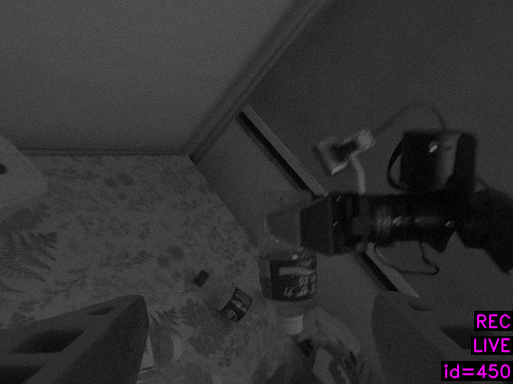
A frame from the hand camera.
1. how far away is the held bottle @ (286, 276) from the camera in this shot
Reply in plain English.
Depth: 33.8 cm.
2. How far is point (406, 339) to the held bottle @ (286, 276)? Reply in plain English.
About 27.0 cm, straight-line.
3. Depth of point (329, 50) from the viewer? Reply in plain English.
It's about 80.7 cm away.
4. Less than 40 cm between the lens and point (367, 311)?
No
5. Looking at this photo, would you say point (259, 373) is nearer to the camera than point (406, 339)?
No
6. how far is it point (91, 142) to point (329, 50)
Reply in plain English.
roughly 62.5 cm
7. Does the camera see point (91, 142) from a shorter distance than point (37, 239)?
No
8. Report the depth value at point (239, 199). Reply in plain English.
Approximately 99.9 cm.
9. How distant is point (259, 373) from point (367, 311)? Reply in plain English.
About 39.1 cm.
